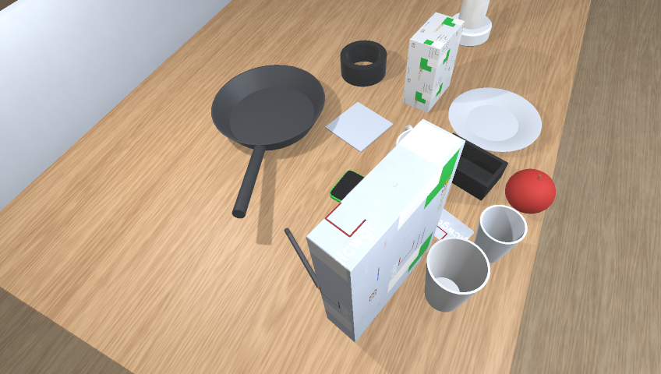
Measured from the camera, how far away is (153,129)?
839mm

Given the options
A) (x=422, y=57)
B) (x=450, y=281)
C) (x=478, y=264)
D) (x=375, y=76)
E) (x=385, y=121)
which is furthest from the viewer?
(x=375, y=76)

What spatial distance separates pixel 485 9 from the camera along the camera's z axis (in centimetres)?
87.4

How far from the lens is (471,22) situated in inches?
35.22

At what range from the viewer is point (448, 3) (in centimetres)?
103.7

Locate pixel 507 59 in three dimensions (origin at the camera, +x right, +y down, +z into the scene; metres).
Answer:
(0.412, -0.297, 0.890)

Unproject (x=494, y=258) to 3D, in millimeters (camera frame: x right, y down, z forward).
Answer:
(254, 111, 591)

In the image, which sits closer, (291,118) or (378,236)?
(378,236)

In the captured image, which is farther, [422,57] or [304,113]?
[304,113]

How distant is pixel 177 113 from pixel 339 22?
0.486 metres

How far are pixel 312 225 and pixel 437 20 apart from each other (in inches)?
18.00

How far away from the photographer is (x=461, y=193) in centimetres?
69.1

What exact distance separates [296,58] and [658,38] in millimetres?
2052

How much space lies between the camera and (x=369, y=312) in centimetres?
51.2

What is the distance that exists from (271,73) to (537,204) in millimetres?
607

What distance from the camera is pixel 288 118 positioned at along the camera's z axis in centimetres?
82.5

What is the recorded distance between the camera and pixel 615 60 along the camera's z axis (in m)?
1.864
